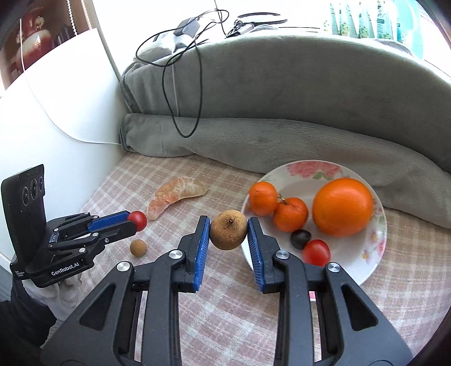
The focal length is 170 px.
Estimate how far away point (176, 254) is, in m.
0.078
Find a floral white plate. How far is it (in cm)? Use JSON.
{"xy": [363, 253], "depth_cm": 13.0}
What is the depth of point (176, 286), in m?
0.063
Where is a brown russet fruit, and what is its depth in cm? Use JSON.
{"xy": [228, 229], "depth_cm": 11.0}
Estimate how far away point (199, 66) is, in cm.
23.6
